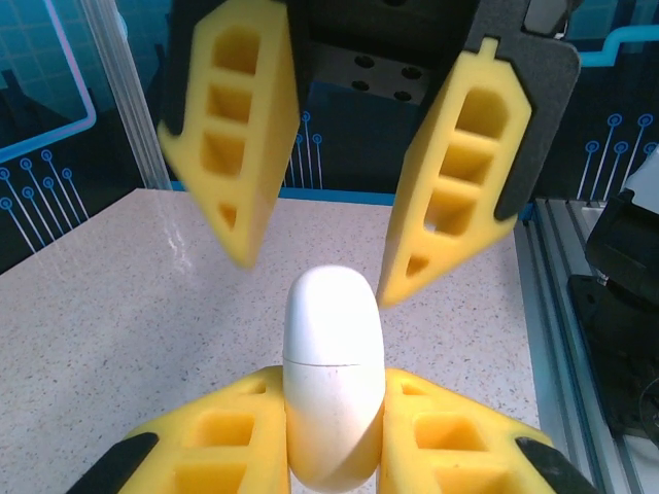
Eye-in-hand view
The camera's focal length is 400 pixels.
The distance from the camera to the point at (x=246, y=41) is 9.1 centimeters.
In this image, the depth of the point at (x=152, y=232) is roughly 65.2 centimeters.
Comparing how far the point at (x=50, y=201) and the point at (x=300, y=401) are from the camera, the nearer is the point at (x=300, y=401).
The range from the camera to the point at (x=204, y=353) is 41.8 centimeters.
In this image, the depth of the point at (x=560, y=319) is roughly 42.8 centimeters.
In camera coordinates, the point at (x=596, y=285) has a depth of 44.9 centimeters.
